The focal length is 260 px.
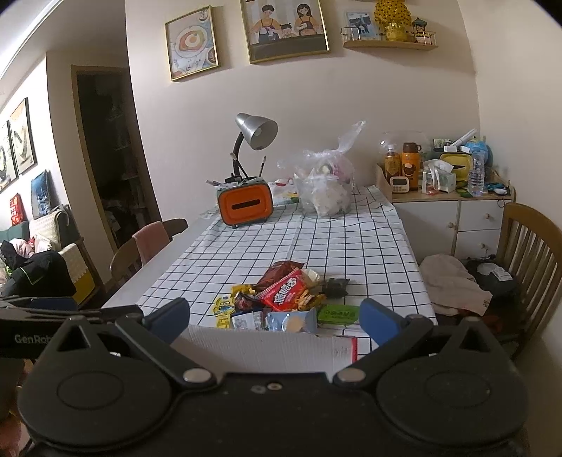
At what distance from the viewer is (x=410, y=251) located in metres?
0.609

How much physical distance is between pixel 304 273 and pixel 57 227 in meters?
2.122

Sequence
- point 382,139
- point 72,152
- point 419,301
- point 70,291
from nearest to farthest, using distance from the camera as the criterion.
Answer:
point 419,301 < point 382,139 < point 70,291 < point 72,152

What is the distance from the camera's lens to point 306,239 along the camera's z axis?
30.03 inches

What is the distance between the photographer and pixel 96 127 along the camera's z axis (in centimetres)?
249.0

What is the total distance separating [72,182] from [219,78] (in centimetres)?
159.9

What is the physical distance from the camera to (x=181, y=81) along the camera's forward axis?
113.4 centimetres

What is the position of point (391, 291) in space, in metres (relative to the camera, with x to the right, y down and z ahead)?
(0.234, 0.105, 0.490)

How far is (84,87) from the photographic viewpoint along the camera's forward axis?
2.088 m

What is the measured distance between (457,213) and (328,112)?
0.718 meters

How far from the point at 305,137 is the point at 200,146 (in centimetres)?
54.9

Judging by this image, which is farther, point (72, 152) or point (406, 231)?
point (72, 152)

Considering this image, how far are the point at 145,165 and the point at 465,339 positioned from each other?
126.90 inches

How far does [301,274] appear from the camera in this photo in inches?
20.13

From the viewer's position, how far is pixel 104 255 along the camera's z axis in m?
2.038

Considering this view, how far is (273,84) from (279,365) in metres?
1.172

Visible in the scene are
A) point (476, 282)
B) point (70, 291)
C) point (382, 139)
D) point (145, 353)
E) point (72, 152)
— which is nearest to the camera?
point (145, 353)

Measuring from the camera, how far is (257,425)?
4.2 cm

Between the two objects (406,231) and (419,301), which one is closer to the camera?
(419,301)

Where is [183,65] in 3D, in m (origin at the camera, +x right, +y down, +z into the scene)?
(-0.485, -0.907, 1.082)

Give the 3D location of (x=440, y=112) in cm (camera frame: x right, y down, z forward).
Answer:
(78.5, -60.6, 96.2)

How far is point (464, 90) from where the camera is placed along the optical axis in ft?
2.866

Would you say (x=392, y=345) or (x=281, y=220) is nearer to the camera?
(x=392, y=345)
